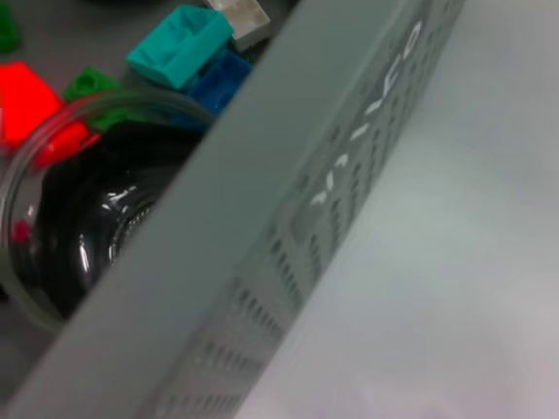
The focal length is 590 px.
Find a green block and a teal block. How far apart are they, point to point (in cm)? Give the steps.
Green block: pixel (91, 83), depth ≈ 22.4 cm
Teal block: pixel (191, 35), depth ≈ 22.7 cm
Difference across the image ≈ 4.1 cm
Depth difference = 22.7 - 22.4 = 0.3 cm
Straight-line distance = sqrt(difference across the image^2 + depth difference^2) = sqrt(4.1^2 + 0.3^2) = 4.1 cm
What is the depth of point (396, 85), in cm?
13.4
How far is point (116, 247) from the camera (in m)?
0.21
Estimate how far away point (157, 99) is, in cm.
17.9
